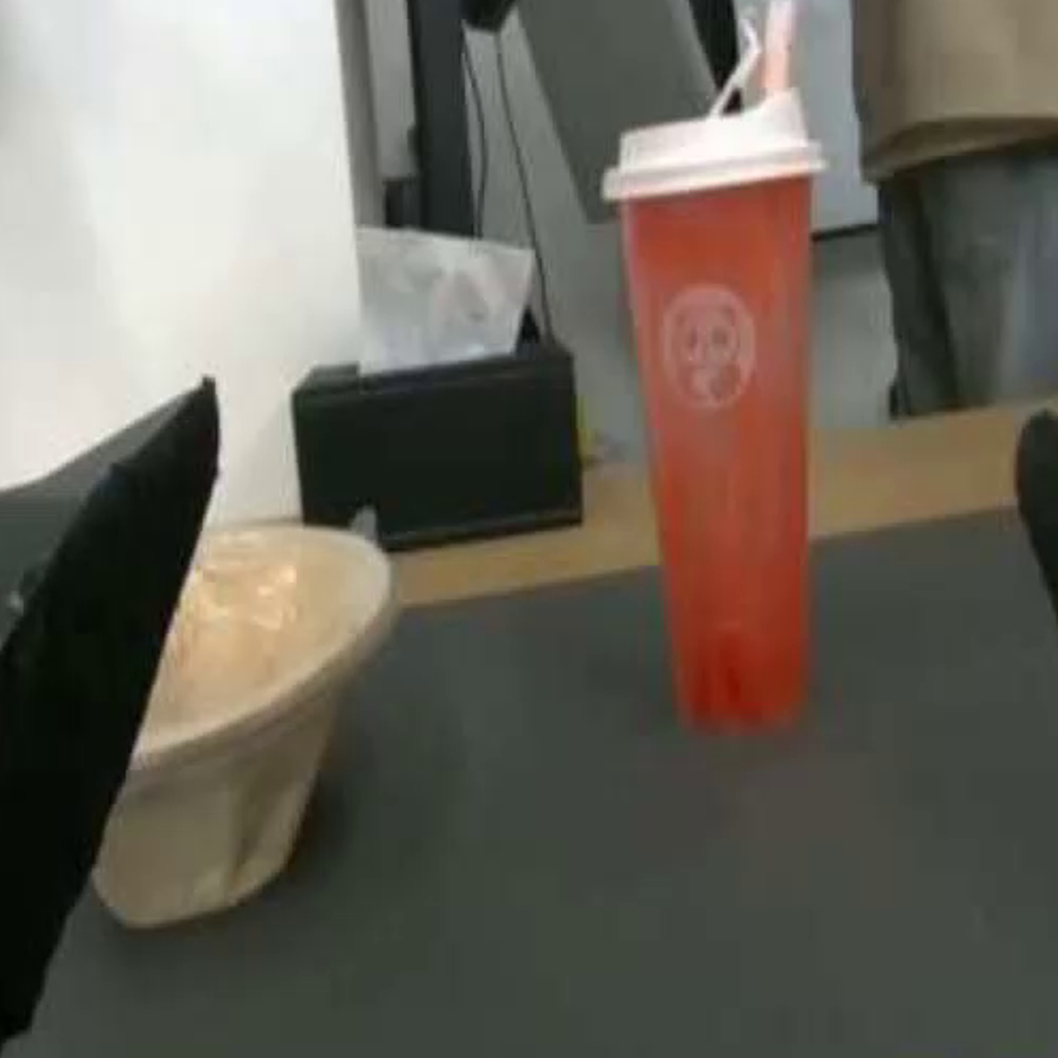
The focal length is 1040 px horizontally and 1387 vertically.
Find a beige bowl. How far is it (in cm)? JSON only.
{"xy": [282, 613], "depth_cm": 46.7}
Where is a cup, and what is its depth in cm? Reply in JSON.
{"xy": [709, 193], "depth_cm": 38.7}
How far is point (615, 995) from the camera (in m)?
0.29
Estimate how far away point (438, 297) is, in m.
0.75
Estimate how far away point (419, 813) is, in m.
0.39
